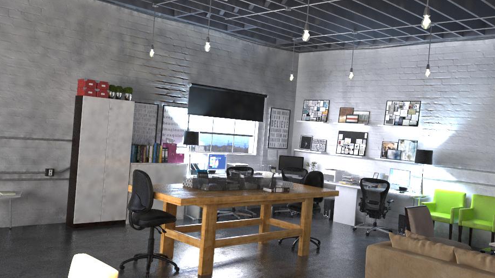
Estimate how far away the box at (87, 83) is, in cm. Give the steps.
Endpoints: (77, 83), (96, 84)
True size: about 29.9 cm
Size in pixels = sqrt((96 - 77)^2 + (84 - 83)^2) = 19 px
Focal length: about 480 px
Distance = focal length * true size / size in pixels = 480 * 29.9 / 19 = 755.4 cm
